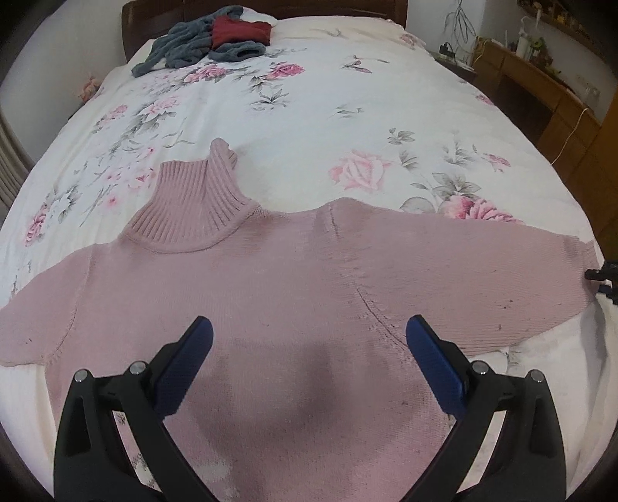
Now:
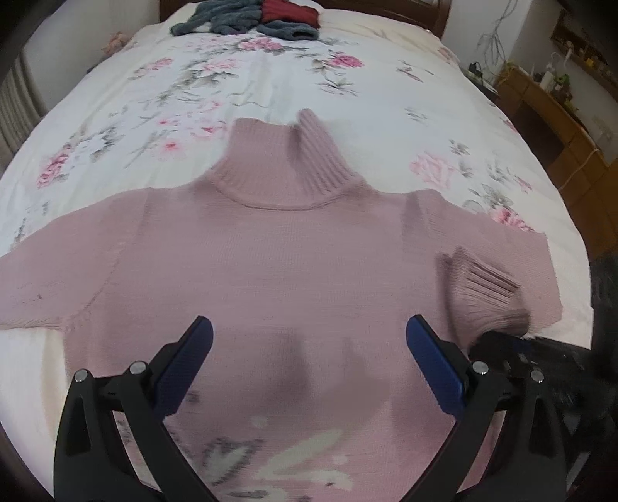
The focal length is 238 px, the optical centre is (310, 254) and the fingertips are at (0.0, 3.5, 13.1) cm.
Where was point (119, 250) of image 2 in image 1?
[76, 300]
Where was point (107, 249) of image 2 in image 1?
[68, 299]
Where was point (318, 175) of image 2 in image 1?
[215, 210]
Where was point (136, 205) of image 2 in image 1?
[85, 261]
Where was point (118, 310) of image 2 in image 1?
[78, 348]
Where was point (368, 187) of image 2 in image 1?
[263, 213]
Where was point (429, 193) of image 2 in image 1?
[340, 203]
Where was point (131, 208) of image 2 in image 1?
[82, 263]
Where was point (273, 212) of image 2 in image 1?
[179, 256]
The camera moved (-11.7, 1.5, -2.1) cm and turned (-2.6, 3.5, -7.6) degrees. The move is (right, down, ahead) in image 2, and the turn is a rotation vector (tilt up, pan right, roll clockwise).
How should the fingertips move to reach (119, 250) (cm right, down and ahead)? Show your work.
Same point in image 1: (76, 300)
Lens distortion: too large to triangulate
Estimated depth ≈ 18.9 cm
Right of the camera ≈ -19.8 cm
Down from the camera ≈ -0.4 cm
Offset = (right, down, depth) - fingertips = (-19.8, -0.4, 18.9) - (0.0, 3.5, 13.1) = (-19.8, -3.9, 5.8) cm
Is that point where the fingertips would close? no
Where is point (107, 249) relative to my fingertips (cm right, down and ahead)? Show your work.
Same point in image 1: (68, 299)
Lens distortion: too large to triangulate
Estimated depth ≈ 18.6 cm
Right of the camera ≈ -21.8 cm
Down from the camera ≈ -0.5 cm
Offset = (right, down, depth) - fingertips = (-21.8, -0.5, 18.6) - (0.0, 3.5, 13.1) = (-21.8, -4.0, 5.5) cm
Is that point where the fingertips would close? no
